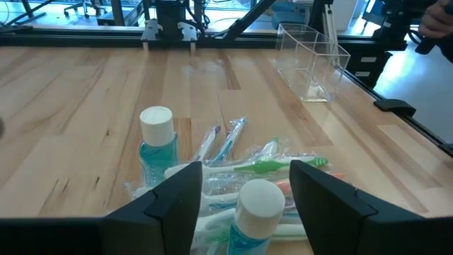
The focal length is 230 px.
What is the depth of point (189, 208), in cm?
8.0
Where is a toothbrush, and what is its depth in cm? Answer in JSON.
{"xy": [277, 165], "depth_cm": 22.0}
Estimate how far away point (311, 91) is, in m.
0.381
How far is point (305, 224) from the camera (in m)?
0.091
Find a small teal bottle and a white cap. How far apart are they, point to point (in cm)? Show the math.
Small teal bottle: pixel (159, 145), depth: about 16.9 cm
White cap: pixel (156, 116), depth: about 16.2 cm
Offset across the image: about 2.1 cm
Depth offset = 16.9 - 16.2 = 0.7 cm
Distance = sqrt(offset across the image^2 + depth offset^2) = sqrt(2.1^2 + 0.7^2) = 2.2 cm
